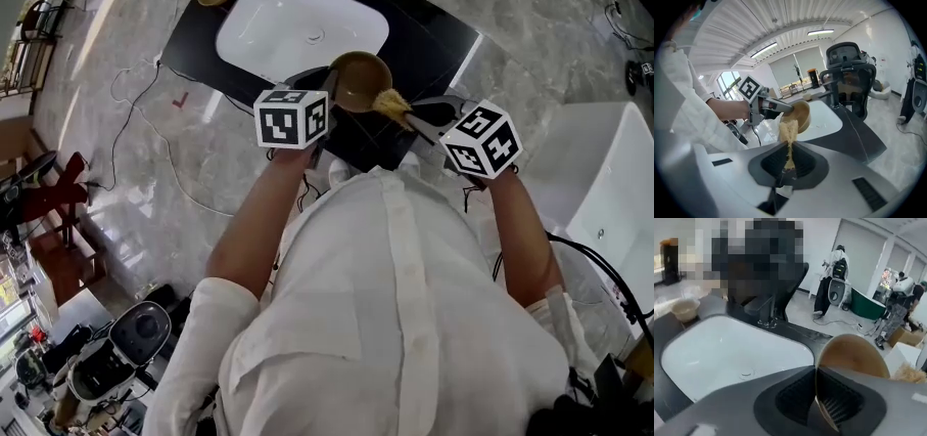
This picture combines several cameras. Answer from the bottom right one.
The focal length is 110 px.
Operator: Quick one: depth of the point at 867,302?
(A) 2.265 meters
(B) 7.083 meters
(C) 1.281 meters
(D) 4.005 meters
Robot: A
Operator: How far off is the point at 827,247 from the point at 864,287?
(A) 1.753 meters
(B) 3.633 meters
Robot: A
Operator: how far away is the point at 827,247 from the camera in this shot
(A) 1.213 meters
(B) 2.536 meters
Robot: B
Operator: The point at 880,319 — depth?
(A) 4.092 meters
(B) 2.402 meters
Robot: B
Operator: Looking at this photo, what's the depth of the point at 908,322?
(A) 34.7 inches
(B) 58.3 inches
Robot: B
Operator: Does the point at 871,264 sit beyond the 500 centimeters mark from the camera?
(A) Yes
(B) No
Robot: B
